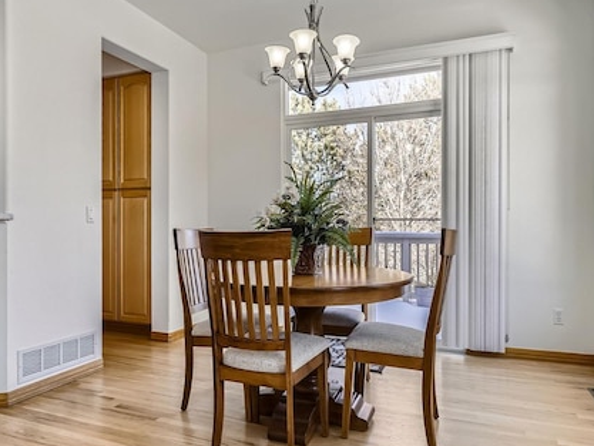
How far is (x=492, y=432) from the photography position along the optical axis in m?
2.18

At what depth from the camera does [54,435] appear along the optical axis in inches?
83.7

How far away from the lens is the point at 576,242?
10.8ft

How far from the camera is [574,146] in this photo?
329cm

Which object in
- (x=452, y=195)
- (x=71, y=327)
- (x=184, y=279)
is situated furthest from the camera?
(x=452, y=195)

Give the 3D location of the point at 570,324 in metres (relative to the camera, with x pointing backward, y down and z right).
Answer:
(-3.31, 0.76, 2.05)

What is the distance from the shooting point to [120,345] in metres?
3.78

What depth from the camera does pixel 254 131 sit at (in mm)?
4306

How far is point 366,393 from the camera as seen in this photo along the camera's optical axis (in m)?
2.67

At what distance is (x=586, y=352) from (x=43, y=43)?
433cm

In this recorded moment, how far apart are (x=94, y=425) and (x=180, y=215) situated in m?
2.14

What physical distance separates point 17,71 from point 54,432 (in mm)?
2059

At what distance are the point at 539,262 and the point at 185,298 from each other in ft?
8.67

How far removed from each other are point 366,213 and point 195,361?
1.91m

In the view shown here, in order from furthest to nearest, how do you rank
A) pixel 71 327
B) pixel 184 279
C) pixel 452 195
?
pixel 452 195
pixel 71 327
pixel 184 279

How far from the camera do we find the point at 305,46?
2416 millimetres

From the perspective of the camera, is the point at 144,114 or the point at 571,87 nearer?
the point at 571,87

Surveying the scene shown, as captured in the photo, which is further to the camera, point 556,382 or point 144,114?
point 144,114

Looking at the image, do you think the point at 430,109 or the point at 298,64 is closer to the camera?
the point at 298,64

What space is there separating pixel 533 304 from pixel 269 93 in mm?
2933

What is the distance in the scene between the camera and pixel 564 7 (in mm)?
3313

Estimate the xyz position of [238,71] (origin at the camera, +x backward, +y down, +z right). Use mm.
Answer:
(-4388, -1509, -589)

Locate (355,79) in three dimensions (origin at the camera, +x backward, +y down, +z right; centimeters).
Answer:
(-398, -130, 52)
